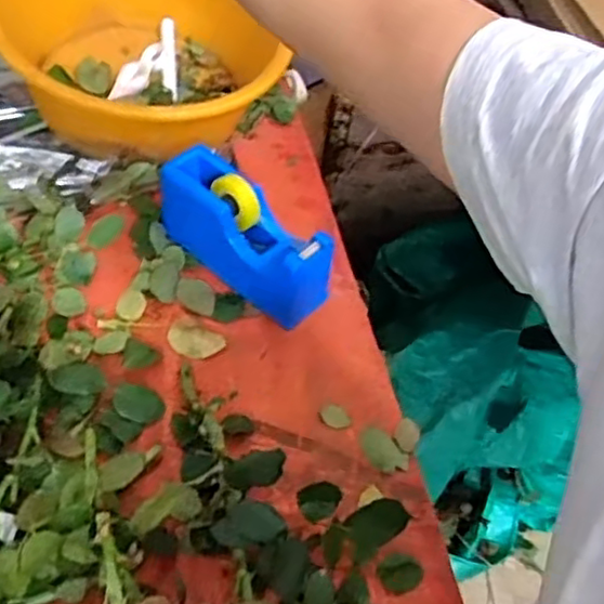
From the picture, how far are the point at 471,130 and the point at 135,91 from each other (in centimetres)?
67.6

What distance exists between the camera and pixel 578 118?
0.958ft

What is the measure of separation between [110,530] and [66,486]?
0.291 feet

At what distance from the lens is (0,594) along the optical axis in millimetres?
517

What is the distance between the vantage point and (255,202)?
28.30 inches

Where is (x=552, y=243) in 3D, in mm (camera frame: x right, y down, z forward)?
(111, -26, 316)

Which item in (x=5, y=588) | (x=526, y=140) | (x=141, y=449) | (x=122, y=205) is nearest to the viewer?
(x=526, y=140)

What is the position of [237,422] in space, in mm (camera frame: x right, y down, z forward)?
(-60, 113, 662)

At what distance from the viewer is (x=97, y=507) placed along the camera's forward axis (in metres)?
0.53

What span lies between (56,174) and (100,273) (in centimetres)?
14.9

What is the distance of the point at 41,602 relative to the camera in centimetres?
54.8

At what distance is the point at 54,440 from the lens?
2.122 ft

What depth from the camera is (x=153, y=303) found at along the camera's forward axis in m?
0.74

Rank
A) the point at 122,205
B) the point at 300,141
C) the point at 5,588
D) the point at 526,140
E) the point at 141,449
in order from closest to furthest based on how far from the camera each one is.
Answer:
the point at 526,140, the point at 5,588, the point at 141,449, the point at 122,205, the point at 300,141

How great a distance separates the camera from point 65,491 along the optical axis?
22.36 inches

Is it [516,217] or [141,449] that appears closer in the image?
[516,217]

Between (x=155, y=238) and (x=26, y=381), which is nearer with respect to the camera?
(x=26, y=381)

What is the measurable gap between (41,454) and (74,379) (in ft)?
0.29

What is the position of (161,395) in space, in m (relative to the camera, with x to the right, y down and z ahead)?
(-0.134, 0.090, 0.676)

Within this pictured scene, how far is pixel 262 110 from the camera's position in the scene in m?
0.96

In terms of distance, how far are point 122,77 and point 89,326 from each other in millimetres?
367

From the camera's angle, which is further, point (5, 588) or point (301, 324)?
point (301, 324)

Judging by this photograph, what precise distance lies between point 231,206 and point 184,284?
4.13 inches
